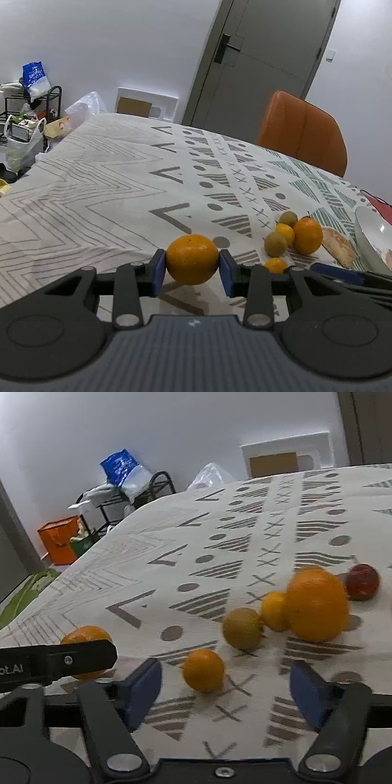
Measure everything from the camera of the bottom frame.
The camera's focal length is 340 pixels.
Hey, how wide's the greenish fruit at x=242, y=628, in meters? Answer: Around 0.027 meters
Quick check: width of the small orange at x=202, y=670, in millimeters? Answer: Around 25 millimeters
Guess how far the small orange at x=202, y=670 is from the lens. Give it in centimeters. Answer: Around 18.7 centimeters
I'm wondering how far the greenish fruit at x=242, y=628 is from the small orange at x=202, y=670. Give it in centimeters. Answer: Around 3.8 centimeters
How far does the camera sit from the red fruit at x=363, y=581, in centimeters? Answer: Around 21.3 centimeters
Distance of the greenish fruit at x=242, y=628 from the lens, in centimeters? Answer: Around 20.8 centimeters
